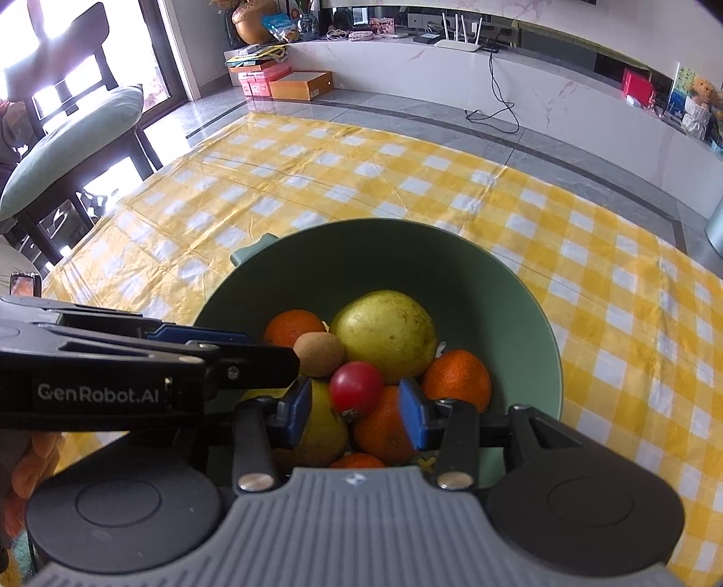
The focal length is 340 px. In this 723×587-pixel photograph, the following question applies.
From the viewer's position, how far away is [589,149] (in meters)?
1.116

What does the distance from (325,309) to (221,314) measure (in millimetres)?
76

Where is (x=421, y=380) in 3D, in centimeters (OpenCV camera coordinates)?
(4.0, 4.7, 20.1)

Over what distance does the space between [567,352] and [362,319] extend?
0.556ft

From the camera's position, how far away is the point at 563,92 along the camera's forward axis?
1.011 m

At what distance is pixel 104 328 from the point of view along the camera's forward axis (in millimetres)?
126

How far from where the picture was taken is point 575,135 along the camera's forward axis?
3.671 ft

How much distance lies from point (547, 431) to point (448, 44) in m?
1.715

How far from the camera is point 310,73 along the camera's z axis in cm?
160.2

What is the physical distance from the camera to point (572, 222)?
311 mm

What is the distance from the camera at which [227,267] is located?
31.5 centimetres

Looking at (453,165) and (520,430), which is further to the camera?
(453,165)

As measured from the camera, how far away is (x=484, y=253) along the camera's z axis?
0.619 ft

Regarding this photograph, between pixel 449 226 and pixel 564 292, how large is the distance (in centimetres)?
12.9

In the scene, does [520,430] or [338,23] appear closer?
[520,430]

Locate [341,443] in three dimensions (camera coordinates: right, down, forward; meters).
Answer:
(-0.008, 0.077, 0.176)

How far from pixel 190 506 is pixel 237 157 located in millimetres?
502

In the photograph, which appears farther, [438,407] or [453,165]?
[453,165]

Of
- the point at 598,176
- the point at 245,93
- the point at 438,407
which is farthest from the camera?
the point at 245,93

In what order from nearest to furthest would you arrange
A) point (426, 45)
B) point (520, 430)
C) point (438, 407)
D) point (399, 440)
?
point (520, 430) < point (438, 407) < point (399, 440) < point (426, 45)

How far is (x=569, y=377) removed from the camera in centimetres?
21.7

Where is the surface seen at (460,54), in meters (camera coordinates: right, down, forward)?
(0.466, -1.114, 1.155)

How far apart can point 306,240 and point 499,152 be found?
1.226 meters
